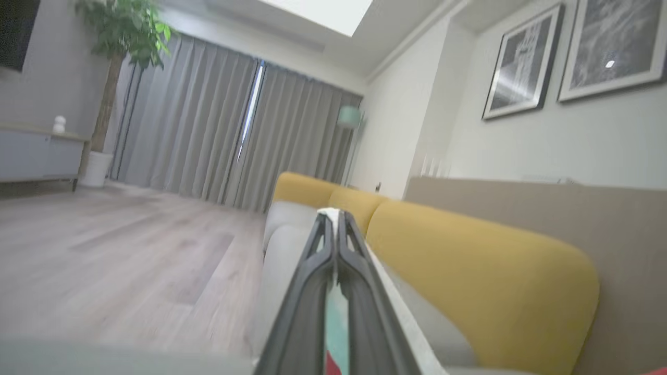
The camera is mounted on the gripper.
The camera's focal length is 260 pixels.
When point x=515, y=161 and point x=442, y=174 are compared by camera distance, the farther is point x=442, y=174.
Measured point to point, point x=592, y=94 and point x=152, y=149 are 409.8 cm apart.
The range from the camera to point x=431, y=315 is 77.2 cm.
Between point x=554, y=313 and point x=53, y=322, the one lying at greater depth is point x=53, y=322.
